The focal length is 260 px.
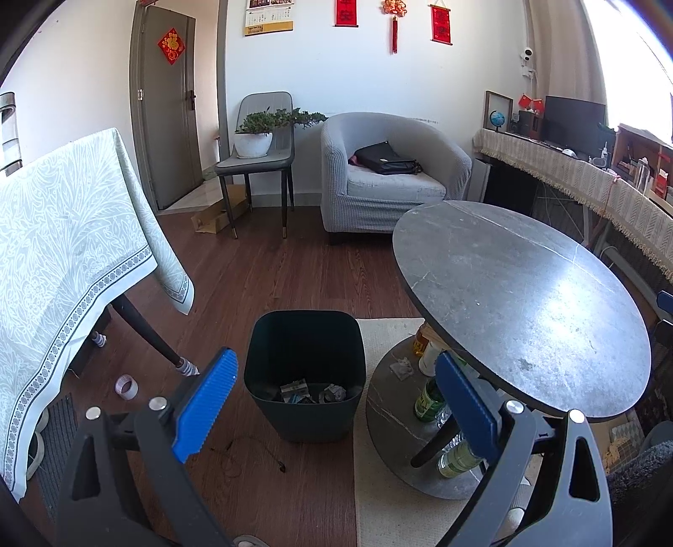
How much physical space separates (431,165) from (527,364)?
1.270 m

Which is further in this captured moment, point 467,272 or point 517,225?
point 517,225

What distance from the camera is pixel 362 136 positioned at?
134.3cm

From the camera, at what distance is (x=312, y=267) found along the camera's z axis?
117.3cm

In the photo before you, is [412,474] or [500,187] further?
[500,187]

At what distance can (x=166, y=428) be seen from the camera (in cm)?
6.1

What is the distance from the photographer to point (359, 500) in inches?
16.91

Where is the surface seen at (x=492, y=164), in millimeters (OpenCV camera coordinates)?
(1007, -727, 1308)

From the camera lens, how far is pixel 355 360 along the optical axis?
1.849 feet

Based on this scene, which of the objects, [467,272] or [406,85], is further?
[406,85]

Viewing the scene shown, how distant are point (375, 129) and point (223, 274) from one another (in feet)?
3.854

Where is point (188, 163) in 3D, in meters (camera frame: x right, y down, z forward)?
(-1.469, -1.161, 2.119)

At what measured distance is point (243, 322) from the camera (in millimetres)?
888

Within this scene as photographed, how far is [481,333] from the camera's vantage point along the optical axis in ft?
0.641

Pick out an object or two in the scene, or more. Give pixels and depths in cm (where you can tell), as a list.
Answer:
- dark green plastic bin (305, 412): 40.1 cm
- green glass bottles (428, 402)
- round grey marble table (521, 302): 22.7 cm

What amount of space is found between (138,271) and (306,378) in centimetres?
51.3

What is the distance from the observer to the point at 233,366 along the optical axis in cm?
10.9

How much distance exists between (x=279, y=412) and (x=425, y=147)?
136.2 cm
